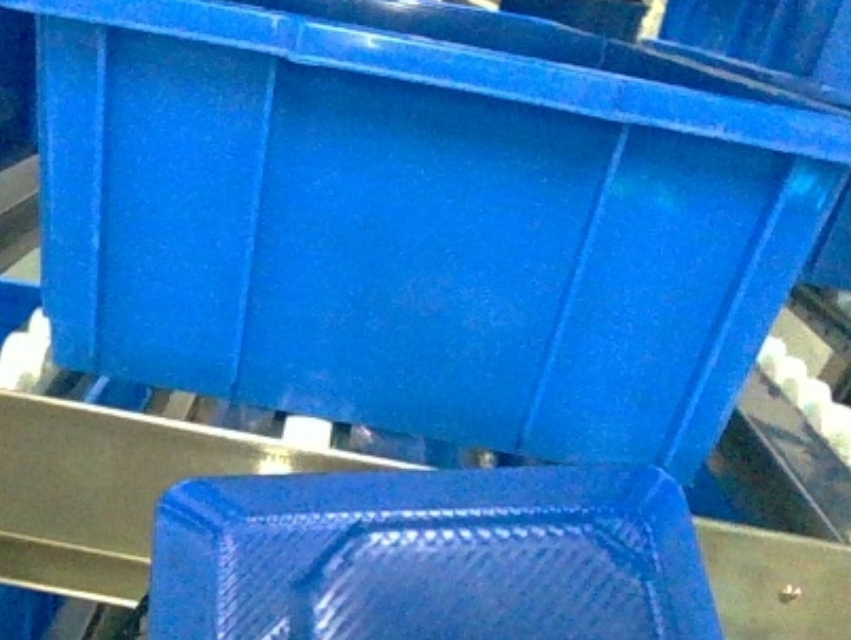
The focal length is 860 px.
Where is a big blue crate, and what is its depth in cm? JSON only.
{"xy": [439, 221], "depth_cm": 34.2}
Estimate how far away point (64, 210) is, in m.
0.359
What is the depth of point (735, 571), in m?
0.342
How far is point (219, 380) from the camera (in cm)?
39.0
